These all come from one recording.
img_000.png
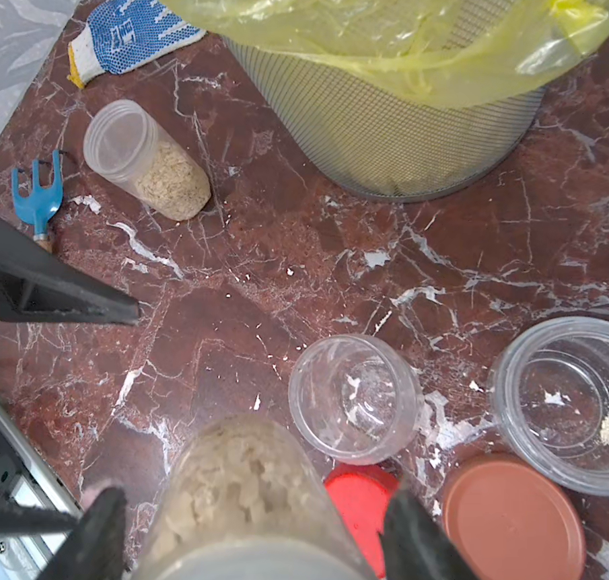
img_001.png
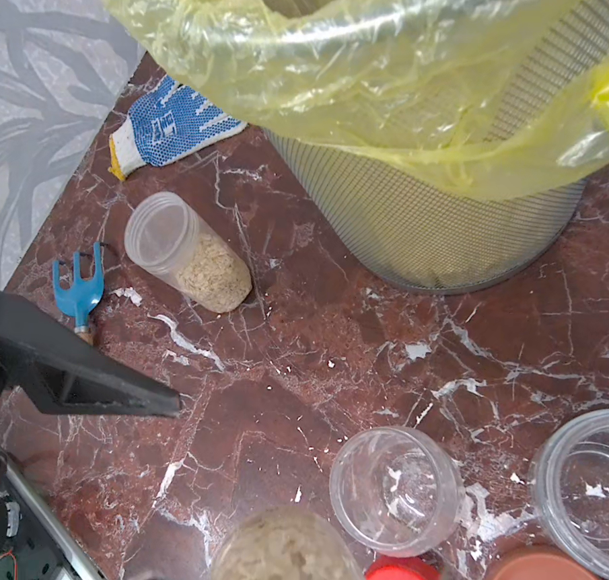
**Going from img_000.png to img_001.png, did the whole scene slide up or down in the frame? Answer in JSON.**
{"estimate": "down"}

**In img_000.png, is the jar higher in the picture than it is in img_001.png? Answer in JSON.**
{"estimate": "yes"}

